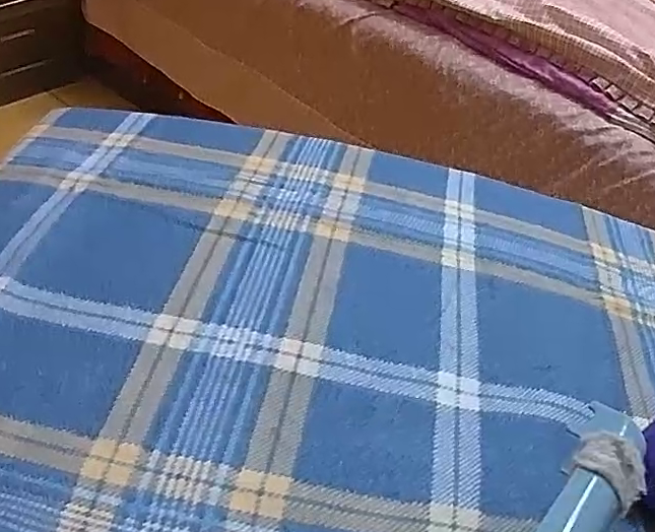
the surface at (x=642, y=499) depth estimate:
14.7 cm.
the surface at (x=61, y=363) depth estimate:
16.2 cm.
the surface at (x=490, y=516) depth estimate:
14.2 cm.
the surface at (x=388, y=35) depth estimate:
92.9 cm.
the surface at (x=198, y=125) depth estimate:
28.4 cm.
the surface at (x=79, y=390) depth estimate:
15.6 cm.
